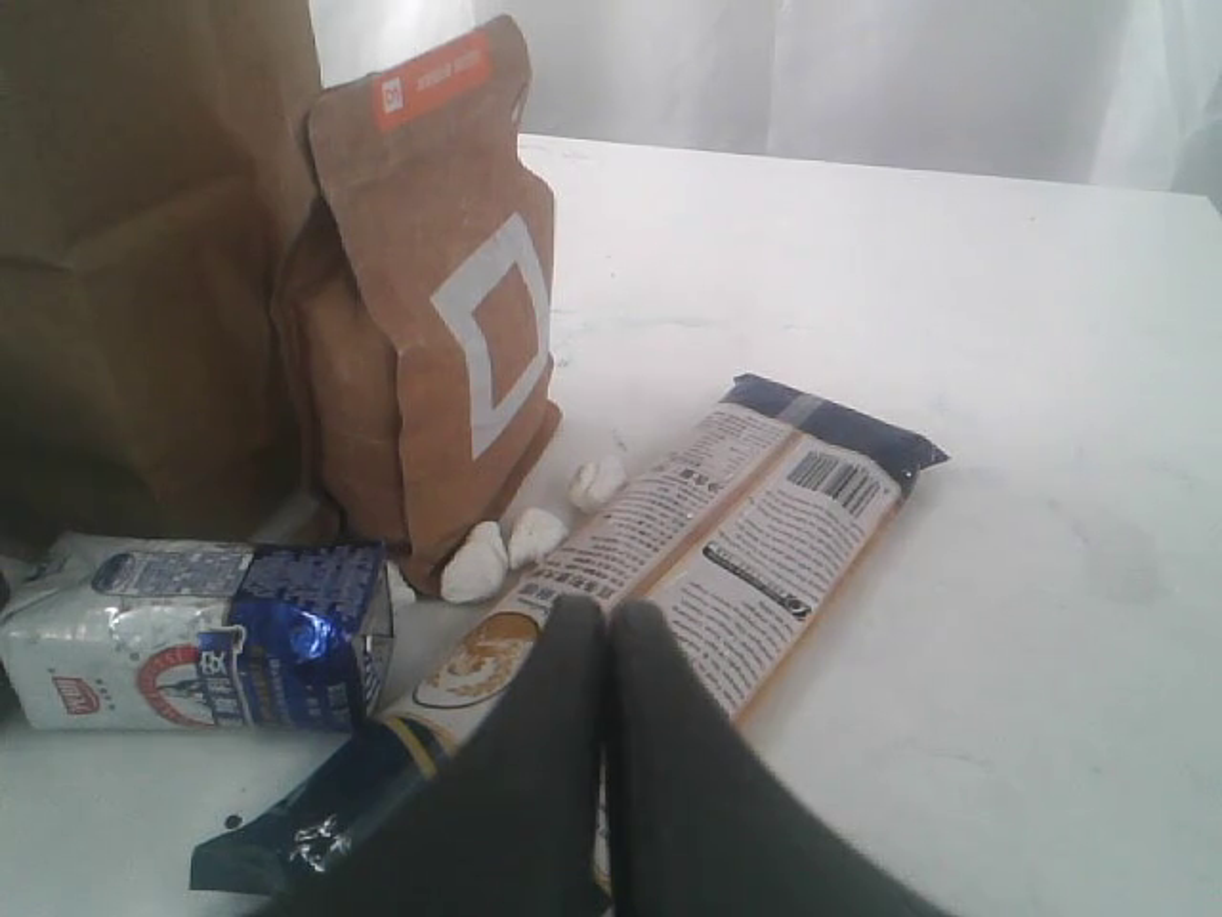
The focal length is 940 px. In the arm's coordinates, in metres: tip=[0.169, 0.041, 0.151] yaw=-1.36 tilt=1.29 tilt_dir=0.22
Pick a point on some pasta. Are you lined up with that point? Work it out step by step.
Pasta: at (736, 526)
Spot straight below the gripper: below the image
Offset right in the image ≈ 0.046 m
Offset up in the image ≈ 0.179 m
Image right, in the arm's axes = (cos(yaw), sin(yaw)) = (cos(-1.36), sin(-1.36)) = (0.209, -0.978)
Image up, in the arm's axes = (-sin(yaw), cos(yaw)) = (0.978, 0.209)
Move = offset right × image right + offset up × image up = 0.046 × (0.209, -0.978) + 0.179 × (0.978, 0.209) = (0.185, -0.008) m
Target = tip + move = (0.169, 0.041) + (0.185, -0.008) = (0.354, 0.033) m
Distance to move = √(0.185² + (-0.008)²) = 0.185 m
Lined up (within 0.02 m)? 0.185 ≥ 0.02, so no
